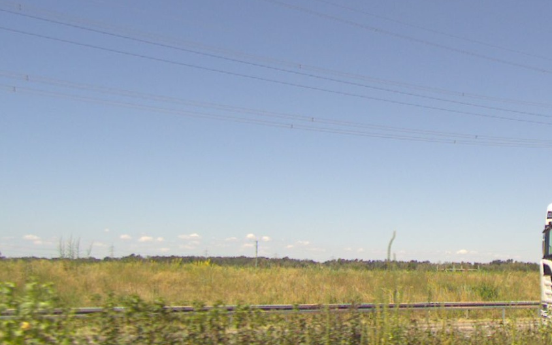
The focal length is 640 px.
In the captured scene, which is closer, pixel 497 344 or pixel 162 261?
pixel 497 344

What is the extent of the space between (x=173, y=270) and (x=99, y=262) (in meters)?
3.05

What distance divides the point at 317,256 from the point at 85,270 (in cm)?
1017

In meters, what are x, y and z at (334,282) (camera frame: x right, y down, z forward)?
(2.57, 4.62, 28.18)

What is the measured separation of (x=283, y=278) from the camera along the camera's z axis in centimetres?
2782

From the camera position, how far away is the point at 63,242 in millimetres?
26608

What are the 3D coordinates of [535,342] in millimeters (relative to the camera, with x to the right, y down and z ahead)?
(1936, 1206, 4484)

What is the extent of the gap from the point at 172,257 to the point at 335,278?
695 cm

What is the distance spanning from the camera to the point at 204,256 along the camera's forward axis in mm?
28418

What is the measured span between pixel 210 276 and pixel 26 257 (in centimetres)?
646

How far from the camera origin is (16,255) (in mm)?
26813

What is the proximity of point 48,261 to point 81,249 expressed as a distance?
5.57ft

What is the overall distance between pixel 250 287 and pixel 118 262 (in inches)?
207

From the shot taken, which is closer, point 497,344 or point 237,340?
point 237,340

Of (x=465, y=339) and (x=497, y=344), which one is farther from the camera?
(x=465, y=339)

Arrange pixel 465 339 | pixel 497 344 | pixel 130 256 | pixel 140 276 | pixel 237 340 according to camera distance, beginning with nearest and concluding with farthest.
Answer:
pixel 237 340, pixel 497 344, pixel 465 339, pixel 140 276, pixel 130 256

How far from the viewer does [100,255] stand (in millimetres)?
27774

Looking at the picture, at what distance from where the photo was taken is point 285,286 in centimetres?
2661

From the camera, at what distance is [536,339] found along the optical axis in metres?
4.73

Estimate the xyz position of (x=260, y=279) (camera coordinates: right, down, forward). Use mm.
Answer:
(-627, 4285, 27124)

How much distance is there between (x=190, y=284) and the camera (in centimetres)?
2588

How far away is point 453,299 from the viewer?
2529cm

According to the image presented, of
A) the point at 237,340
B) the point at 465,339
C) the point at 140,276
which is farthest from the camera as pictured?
the point at 140,276
